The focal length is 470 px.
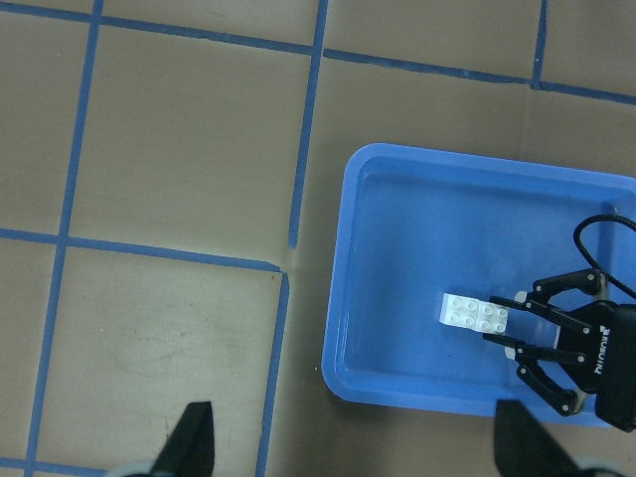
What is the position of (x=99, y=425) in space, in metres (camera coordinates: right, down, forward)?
(-0.230, 0.192, 0.473)

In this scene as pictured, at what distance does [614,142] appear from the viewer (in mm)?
497

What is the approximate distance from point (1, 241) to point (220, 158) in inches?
9.29

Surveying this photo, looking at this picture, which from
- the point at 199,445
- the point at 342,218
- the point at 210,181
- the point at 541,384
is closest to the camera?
the point at 199,445

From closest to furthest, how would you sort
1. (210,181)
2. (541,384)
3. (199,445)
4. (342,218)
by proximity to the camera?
(199,445)
(541,384)
(342,218)
(210,181)

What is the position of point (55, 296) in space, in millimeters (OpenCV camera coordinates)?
(-275, 60, 472)

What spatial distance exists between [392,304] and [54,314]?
34.7 centimetres

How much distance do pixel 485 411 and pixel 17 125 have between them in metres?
0.537

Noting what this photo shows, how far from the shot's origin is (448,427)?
491 mm

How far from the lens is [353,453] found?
48.7 cm

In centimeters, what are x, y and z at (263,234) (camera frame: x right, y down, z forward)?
(-6.5, -0.3, 48.4)

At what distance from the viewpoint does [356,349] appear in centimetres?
47.7

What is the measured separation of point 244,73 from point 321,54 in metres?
0.081

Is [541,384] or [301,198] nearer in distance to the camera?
[541,384]

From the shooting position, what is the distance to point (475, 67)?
0.487m

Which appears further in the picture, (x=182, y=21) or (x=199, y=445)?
(x=182, y=21)

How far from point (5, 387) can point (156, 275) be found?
0.190 meters

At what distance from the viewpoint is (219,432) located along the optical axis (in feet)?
1.550

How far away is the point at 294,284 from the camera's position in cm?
48.3

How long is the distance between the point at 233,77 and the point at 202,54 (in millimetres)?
38

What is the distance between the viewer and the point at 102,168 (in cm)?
47.4

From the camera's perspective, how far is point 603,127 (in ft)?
1.631

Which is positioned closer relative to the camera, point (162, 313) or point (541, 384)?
point (541, 384)
